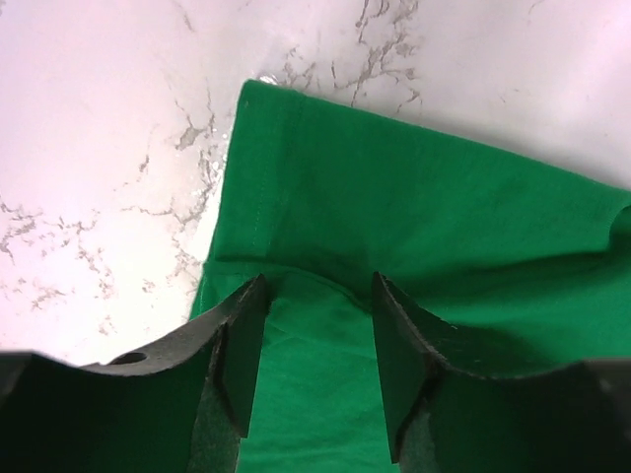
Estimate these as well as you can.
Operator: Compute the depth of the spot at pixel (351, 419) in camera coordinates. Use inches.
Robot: 7.6 in.
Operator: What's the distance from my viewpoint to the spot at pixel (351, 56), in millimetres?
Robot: 135 mm.
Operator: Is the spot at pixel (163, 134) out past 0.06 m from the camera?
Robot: Yep.
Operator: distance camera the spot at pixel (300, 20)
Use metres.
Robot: 0.131 m.
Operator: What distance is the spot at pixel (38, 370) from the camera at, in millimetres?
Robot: 37 mm.
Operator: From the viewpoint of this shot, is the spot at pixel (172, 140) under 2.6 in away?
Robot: Nope.
